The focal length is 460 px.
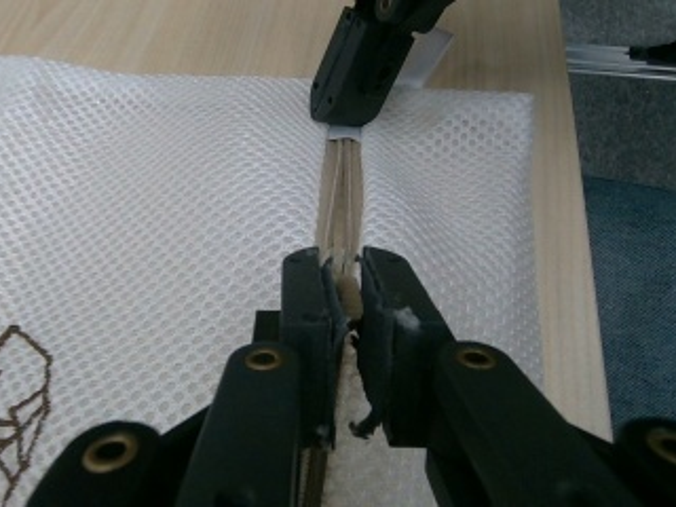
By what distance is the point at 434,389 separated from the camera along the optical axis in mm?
76

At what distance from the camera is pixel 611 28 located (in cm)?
124.2

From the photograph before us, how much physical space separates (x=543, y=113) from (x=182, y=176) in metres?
0.152

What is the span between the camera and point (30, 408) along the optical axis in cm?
13.6

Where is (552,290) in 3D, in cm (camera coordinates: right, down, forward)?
(7.3, 1.3, 16.2)

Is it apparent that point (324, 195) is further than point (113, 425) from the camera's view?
Yes

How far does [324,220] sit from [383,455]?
8.1 cm

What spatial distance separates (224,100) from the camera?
0.194m

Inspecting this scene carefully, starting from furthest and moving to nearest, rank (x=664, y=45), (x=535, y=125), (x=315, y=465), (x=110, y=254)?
1. (x=664, y=45)
2. (x=535, y=125)
3. (x=110, y=254)
4. (x=315, y=465)

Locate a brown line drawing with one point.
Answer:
[15,412]

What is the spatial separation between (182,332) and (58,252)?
5.9 cm

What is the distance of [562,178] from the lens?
0.598 ft

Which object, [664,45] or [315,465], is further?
[664,45]

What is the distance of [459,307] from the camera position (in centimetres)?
15.2

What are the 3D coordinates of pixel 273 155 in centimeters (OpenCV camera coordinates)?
(-2.6, -3.9, 18.0)

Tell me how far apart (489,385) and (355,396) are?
0.195 feet

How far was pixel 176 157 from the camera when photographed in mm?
182

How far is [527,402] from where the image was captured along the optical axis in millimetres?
62
